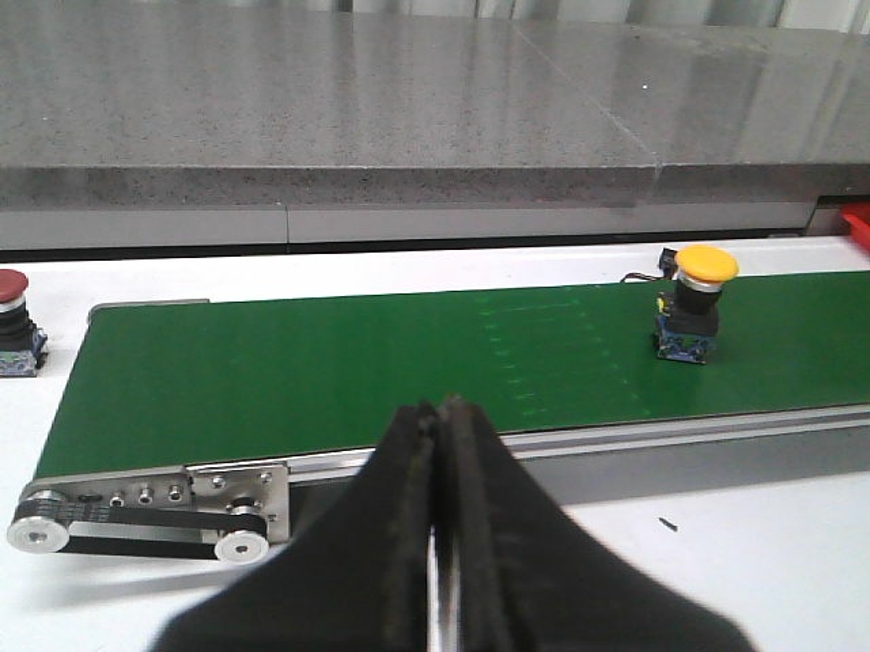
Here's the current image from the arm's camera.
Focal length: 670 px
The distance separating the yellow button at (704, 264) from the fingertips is 37.8cm.
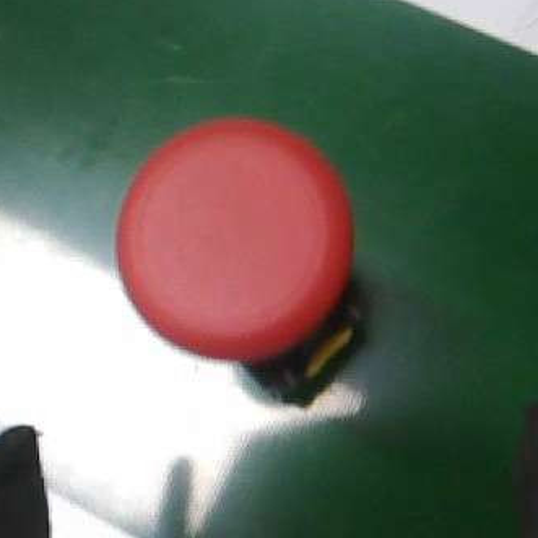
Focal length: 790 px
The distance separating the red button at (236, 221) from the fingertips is 3.9cm.
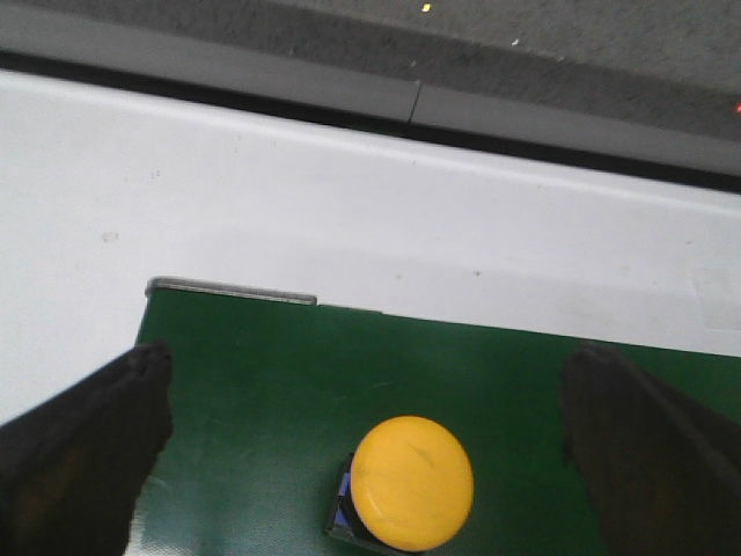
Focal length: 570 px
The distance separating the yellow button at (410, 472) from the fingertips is 7.3cm.
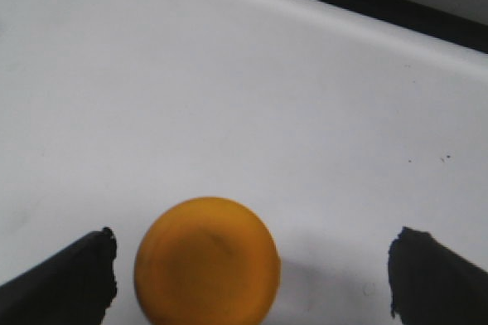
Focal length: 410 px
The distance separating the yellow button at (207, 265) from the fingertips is 1.7cm.
